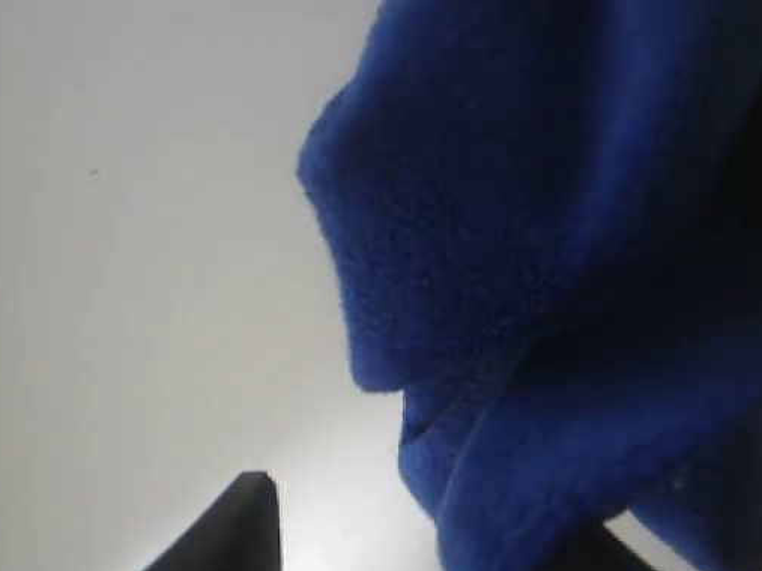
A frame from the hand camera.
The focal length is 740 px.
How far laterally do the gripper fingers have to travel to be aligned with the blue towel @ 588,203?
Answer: Right by 27 millimeters.
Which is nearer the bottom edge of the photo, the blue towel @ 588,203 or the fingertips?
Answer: The fingertips.
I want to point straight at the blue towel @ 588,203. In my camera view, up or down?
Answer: Up.
